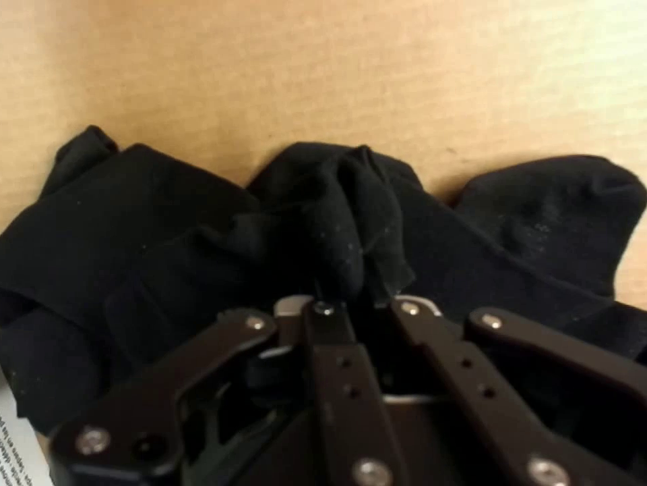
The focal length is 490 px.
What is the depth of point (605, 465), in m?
0.08
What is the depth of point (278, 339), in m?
0.12
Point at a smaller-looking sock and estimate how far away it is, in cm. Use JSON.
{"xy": [557, 206], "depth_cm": 20.4}
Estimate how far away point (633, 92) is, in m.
0.20
